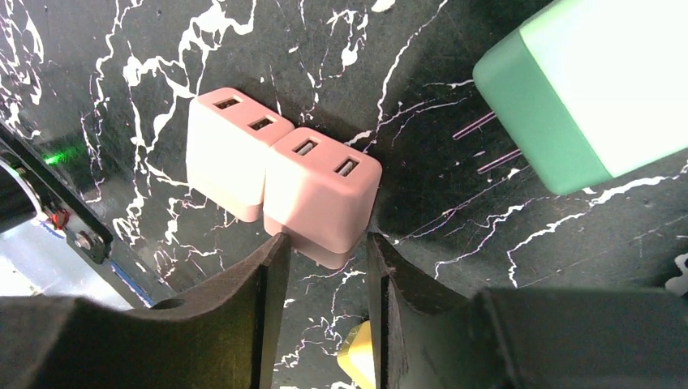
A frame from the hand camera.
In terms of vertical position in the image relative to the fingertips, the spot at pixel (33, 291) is further down.
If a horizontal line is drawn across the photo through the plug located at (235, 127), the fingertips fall below it.
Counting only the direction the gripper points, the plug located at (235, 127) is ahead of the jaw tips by 2.4 cm.
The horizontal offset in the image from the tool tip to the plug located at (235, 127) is 3.3 cm left.
